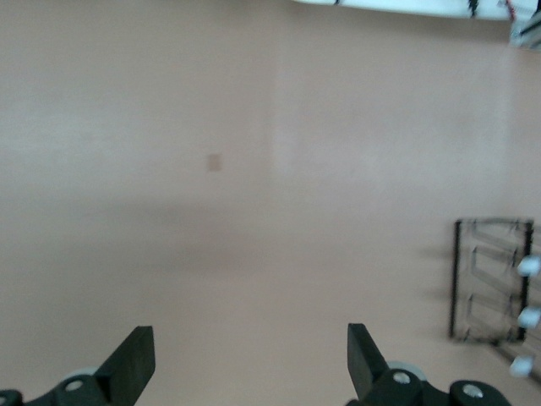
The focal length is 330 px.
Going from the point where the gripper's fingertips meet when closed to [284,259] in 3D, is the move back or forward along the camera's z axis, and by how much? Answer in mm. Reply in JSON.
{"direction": "forward", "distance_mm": 426}

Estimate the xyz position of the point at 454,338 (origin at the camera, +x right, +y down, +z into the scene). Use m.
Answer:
(0.336, 0.245, 0.602)

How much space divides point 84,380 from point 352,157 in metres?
0.528

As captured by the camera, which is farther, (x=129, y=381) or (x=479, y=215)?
(x=479, y=215)

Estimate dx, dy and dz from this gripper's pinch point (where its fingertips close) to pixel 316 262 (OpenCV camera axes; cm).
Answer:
(8.8, 3.8, 42.6)

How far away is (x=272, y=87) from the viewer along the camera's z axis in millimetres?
563

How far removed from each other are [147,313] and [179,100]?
38.9cm

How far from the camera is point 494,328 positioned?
0.600m

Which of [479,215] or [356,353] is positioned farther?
[479,215]

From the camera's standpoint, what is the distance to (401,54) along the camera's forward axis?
21.94 inches

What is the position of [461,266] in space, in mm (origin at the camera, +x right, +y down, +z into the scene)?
(342, 109, 589)

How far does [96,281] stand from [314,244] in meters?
0.402

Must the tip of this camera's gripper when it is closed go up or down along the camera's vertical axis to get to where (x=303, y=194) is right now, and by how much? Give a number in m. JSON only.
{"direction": "up", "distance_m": 0.084}

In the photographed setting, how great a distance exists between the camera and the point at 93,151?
57.4cm

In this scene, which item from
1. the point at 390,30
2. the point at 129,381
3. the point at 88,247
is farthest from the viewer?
the point at 88,247

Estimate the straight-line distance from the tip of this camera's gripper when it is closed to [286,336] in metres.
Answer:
0.474

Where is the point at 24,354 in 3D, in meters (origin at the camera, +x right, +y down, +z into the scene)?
(-0.466, 0.277, 0.608)

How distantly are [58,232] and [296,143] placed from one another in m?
0.456

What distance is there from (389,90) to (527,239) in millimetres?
365

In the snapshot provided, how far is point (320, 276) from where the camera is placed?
1.944 feet

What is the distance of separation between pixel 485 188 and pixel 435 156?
108mm

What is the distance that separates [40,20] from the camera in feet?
1.819

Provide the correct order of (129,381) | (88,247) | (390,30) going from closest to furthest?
(129,381), (390,30), (88,247)

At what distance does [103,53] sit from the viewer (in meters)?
0.559

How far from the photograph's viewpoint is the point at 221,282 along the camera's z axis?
59.4 cm

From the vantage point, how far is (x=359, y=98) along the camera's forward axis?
0.564m

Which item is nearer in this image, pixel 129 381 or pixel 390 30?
pixel 129 381
